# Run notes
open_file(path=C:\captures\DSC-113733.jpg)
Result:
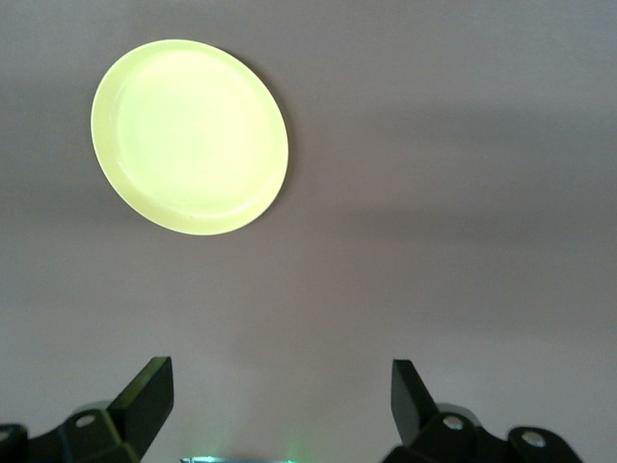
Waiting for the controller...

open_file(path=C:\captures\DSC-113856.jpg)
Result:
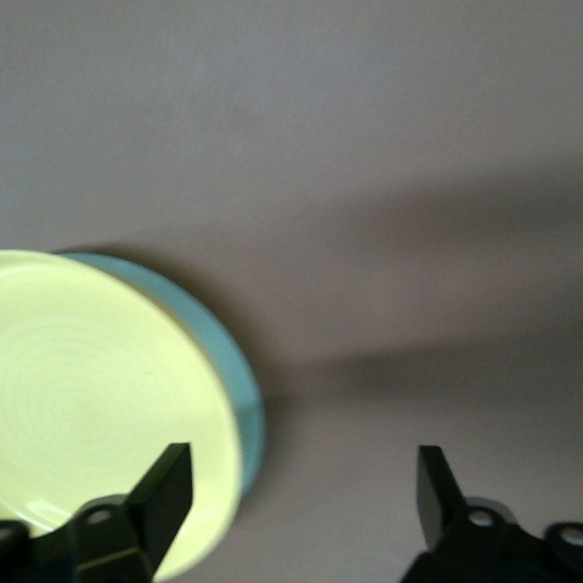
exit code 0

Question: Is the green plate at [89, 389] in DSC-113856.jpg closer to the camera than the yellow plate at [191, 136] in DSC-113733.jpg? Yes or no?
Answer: yes

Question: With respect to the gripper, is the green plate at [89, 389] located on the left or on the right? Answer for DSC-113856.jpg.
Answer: left

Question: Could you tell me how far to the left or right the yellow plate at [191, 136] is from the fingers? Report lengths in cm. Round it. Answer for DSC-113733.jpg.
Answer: left by 10 cm

